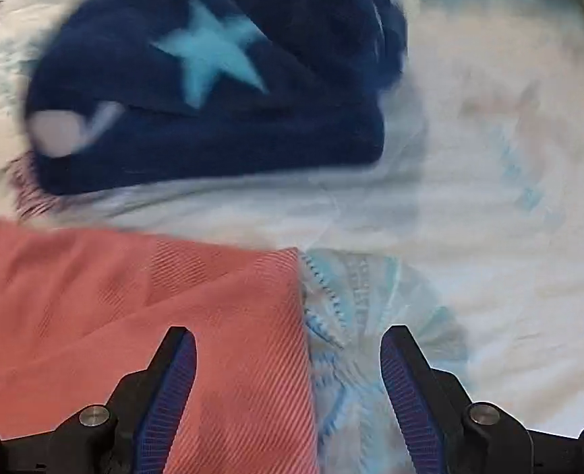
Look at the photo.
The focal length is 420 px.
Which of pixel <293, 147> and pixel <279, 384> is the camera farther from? pixel <293, 147>
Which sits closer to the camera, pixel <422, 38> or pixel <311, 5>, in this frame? pixel <311, 5>
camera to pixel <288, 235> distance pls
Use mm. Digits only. 180
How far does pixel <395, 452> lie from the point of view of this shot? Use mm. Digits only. 124
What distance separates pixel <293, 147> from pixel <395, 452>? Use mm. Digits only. 136
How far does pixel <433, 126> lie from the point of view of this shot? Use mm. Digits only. 229
